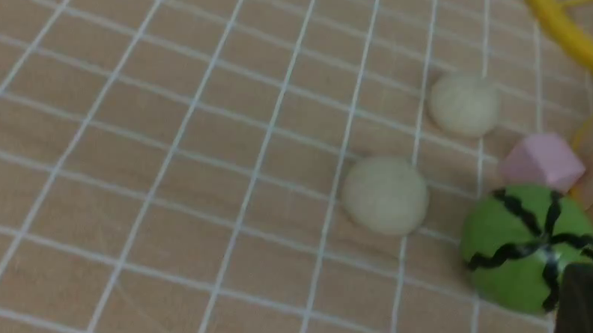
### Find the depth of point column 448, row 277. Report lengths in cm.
Point column 448, row 277 sits about 39.2 centimeters away.

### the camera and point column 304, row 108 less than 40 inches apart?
yes

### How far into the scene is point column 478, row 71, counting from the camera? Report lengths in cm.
It's about 51.2 centimeters away.

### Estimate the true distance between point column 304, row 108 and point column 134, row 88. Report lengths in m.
Looks like 0.104 meters.

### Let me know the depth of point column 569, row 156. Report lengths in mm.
Point column 569, row 156 sits about 429 millimeters away.

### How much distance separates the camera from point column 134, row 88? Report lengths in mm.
Point column 134, row 88 sits about 414 millimeters away.

